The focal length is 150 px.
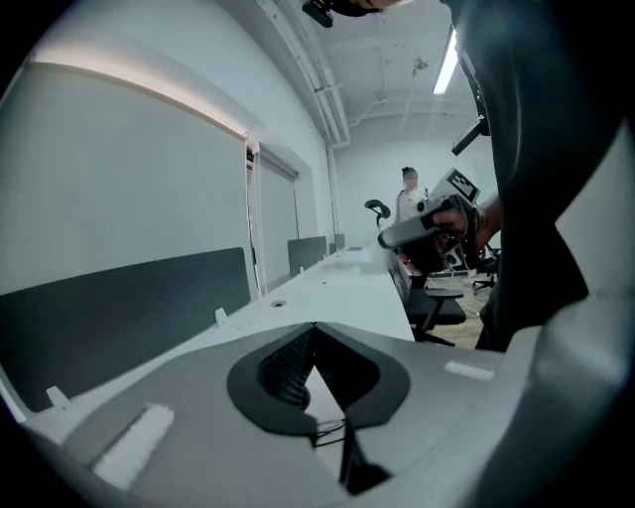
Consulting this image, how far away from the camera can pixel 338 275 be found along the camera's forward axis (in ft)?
3.274

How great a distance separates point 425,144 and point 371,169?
4.191 feet

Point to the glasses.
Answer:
[332, 429]

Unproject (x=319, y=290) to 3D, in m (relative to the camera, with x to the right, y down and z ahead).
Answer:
(0.023, 0.197, 0.746)

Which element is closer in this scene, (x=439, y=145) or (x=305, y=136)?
(x=305, y=136)

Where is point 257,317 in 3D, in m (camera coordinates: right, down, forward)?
(-0.212, 0.241, 0.505)

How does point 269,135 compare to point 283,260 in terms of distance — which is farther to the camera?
point 283,260

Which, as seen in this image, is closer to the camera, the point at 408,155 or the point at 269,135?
the point at 269,135

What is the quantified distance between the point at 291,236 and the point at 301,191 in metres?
0.610

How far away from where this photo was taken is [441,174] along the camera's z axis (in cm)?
221.9

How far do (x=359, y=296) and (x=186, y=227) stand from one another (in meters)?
0.806

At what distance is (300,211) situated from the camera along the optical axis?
1.789m

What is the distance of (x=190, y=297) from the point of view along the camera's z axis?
1.201ft

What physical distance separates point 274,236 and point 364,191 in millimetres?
2187

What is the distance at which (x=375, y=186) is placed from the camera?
8.576 feet

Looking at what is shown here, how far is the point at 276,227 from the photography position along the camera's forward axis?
4.195 feet

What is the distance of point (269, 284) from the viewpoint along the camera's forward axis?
1141mm

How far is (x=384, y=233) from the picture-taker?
209 mm
